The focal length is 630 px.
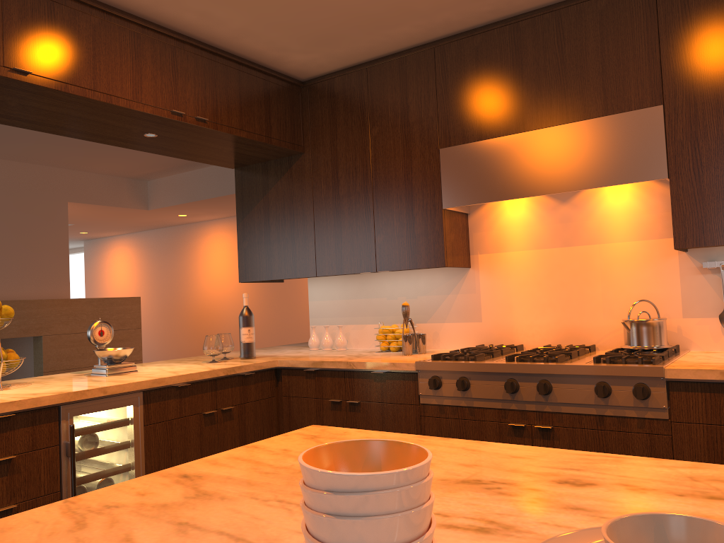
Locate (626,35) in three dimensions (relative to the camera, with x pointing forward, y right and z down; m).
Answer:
(2.77, 1.17, -1.04)

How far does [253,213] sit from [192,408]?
4.91ft

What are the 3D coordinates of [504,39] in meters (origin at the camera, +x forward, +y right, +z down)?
(3.10, 0.70, -1.14)

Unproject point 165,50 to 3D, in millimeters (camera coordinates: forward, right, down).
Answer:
(3018, -944, -1063)

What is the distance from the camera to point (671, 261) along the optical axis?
2.94 meters

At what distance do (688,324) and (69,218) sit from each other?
27.9 feet

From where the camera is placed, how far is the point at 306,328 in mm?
8797

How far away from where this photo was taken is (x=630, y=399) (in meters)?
2.42

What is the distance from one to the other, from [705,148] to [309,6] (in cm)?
184

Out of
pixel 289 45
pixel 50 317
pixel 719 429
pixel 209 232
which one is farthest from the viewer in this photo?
pixel 209 232

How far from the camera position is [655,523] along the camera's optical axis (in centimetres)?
67

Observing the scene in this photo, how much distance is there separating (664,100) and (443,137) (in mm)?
1055

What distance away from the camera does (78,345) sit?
24.5ft

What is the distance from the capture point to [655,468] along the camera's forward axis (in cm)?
106

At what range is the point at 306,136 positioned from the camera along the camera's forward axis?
12.5 ft

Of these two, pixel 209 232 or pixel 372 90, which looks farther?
pixel 209 232

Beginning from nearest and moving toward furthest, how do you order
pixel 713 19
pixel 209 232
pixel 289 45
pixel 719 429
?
pixel 719 429
pixel 713 19
pixel 289 45
pixel 209 232

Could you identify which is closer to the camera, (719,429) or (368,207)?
(719,429)

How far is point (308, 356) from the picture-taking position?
11.7 ft

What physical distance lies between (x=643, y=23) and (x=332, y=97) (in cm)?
171

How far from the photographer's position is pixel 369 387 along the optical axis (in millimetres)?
3126

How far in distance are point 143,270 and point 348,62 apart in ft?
27.2

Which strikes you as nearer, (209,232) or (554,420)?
(554,420)
